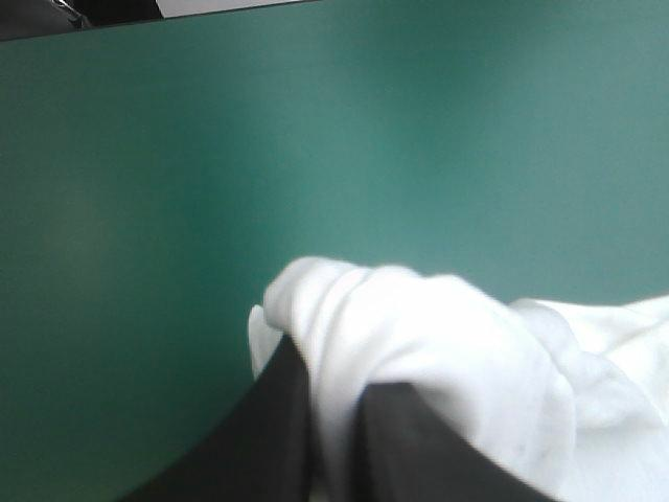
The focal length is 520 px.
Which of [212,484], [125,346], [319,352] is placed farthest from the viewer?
[125,346]

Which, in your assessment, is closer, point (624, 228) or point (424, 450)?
point (424, 450)

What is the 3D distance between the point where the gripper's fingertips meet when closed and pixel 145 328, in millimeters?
176

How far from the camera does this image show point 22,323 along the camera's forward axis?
27.0 cm

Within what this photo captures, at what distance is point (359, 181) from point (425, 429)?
9.00 inches

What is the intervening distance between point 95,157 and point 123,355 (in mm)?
120

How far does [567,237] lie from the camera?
281mm

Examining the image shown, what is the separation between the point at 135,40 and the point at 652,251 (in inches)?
13.13

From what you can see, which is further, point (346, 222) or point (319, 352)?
point (346, 222)

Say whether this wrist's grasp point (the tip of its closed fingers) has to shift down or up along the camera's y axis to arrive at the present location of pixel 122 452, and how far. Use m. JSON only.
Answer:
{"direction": "down", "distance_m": 0.076}

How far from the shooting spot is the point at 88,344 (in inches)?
10.45

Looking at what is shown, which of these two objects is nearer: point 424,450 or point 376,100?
point 424,450

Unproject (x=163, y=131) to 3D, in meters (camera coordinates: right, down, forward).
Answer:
(-0.101, -0.057, 0.314)

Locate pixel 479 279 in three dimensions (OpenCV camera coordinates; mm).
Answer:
(79, 29, 274)

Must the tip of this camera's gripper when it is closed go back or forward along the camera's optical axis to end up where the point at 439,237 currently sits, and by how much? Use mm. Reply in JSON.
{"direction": "forward", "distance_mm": 163}

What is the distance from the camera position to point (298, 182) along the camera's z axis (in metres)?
0.297

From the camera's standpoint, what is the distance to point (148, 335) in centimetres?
26.5

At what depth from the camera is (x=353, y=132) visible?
0.310 metres

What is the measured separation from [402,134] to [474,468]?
260mm

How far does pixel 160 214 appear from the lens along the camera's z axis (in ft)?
0.952

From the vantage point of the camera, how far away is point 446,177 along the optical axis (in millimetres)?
297

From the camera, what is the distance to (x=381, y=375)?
0.292ft

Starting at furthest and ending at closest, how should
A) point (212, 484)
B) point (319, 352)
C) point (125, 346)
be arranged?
point (125, 346), point (319, 352), point (212, 484)

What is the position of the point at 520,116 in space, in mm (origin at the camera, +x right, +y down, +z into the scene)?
(113, -65, 311)

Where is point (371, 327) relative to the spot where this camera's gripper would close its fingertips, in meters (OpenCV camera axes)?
(0.007, -0.011, -0.019)

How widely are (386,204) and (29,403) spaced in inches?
8.16

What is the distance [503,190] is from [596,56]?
114 mm
